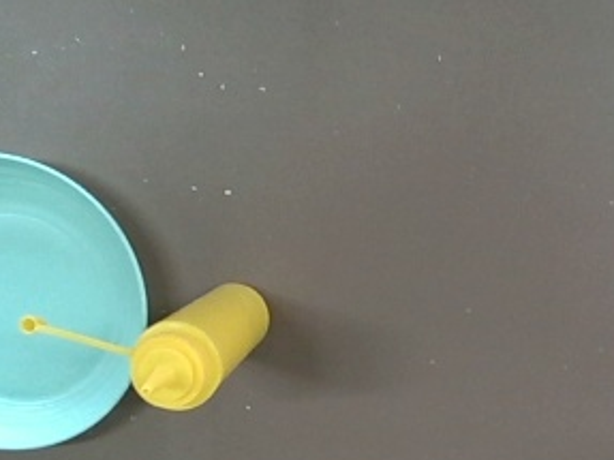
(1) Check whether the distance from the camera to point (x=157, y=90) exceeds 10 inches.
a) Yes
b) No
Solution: a
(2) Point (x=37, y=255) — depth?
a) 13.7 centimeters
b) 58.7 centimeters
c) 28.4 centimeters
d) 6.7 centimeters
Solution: b
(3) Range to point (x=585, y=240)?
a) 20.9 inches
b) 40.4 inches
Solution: a
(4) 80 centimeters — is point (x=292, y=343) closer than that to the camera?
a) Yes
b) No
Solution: a
